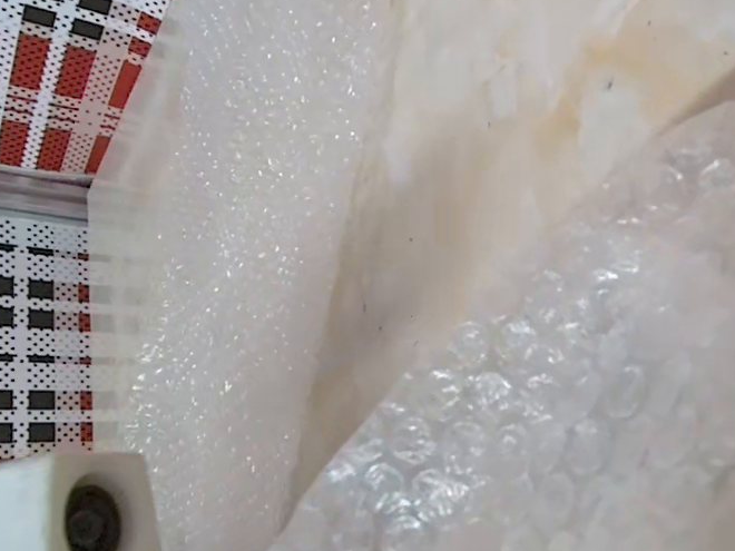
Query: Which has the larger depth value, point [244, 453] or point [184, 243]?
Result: point [184, 243]
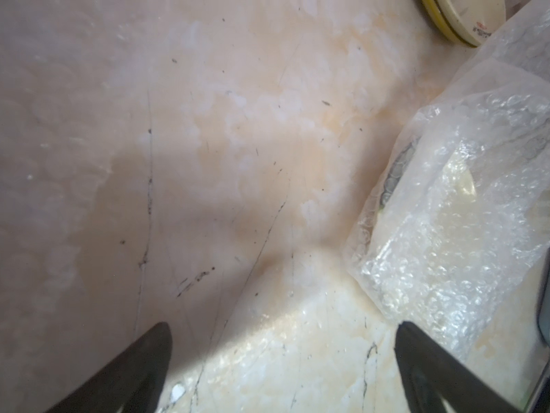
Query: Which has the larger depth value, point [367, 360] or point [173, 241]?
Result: point [367, 360]
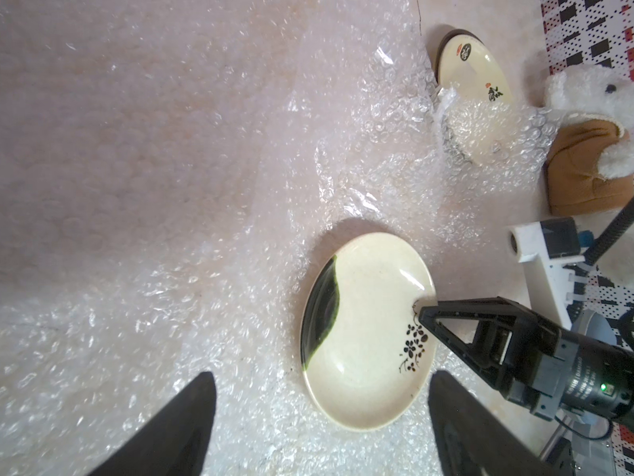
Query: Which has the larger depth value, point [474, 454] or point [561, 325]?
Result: point [561, 325]
